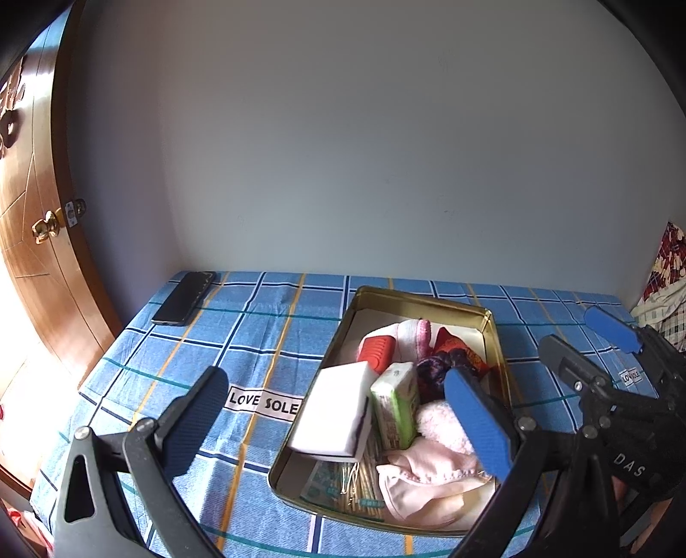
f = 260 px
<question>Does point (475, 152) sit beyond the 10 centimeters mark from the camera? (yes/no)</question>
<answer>Yes.</answer>
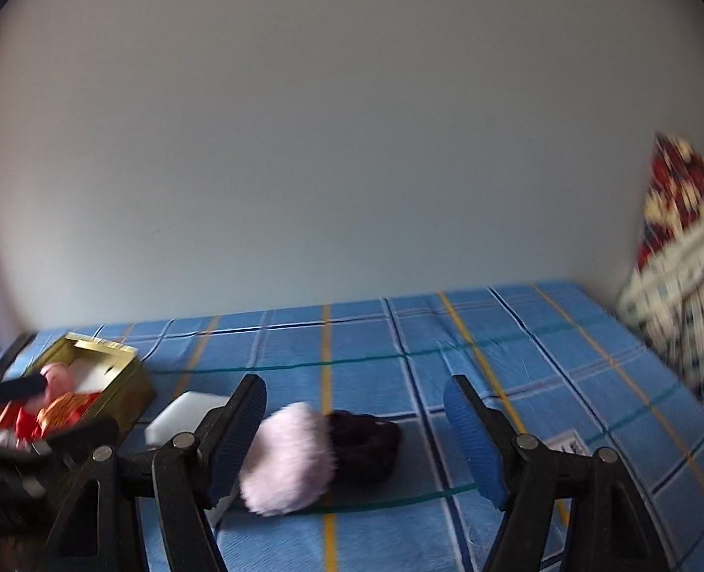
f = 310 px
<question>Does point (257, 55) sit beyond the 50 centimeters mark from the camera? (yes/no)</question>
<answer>No.</answer>
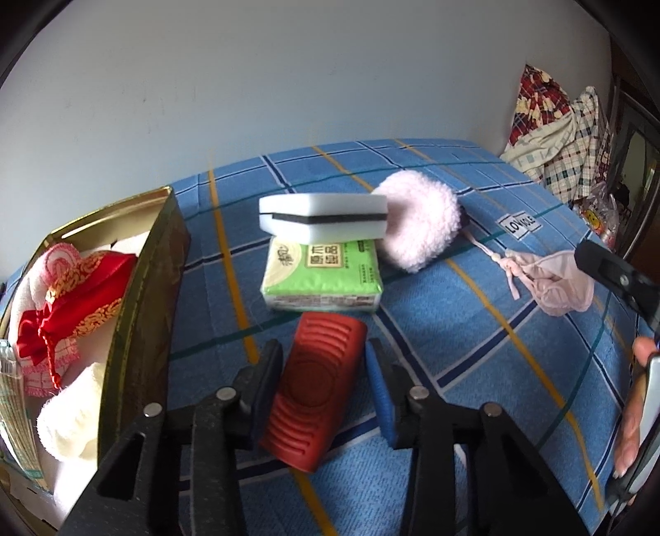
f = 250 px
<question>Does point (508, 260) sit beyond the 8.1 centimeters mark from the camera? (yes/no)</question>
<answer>Yes.</answer>
